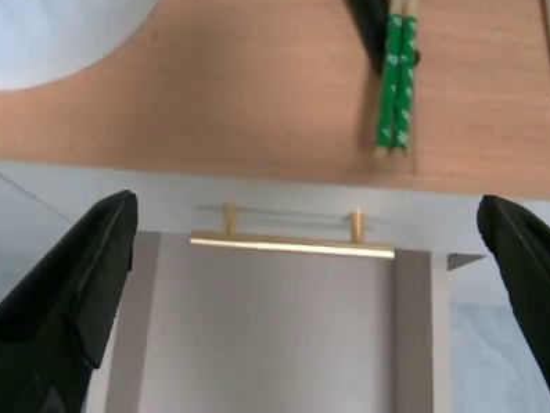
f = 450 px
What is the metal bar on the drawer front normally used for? Pulling the drawer open
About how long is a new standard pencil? A new standard pencil is about 19 cm long.
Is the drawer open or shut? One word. Open
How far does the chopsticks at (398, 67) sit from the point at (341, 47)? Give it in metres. 0.039 m
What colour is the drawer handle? Gold
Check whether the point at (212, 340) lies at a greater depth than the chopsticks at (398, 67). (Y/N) Y
